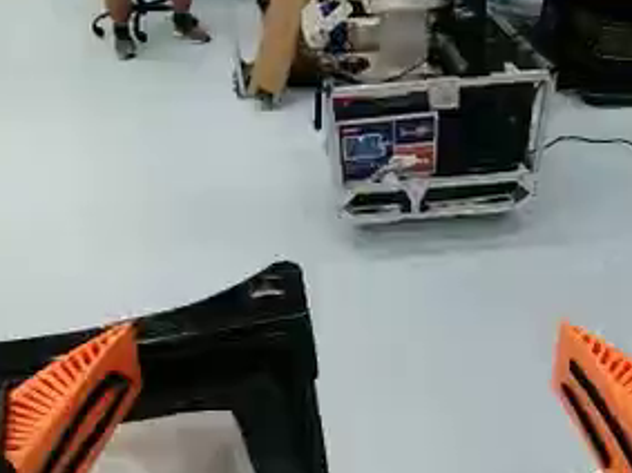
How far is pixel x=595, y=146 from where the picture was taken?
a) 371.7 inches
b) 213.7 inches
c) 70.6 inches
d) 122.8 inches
c)

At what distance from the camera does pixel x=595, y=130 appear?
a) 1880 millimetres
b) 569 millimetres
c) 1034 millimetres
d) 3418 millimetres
a)

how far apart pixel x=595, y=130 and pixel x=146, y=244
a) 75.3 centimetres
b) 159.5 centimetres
b)

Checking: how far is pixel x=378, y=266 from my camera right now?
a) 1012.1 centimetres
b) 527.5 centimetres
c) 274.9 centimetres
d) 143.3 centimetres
d)

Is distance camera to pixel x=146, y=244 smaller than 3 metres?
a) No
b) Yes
b)

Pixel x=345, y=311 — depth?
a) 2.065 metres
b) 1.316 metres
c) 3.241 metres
b)

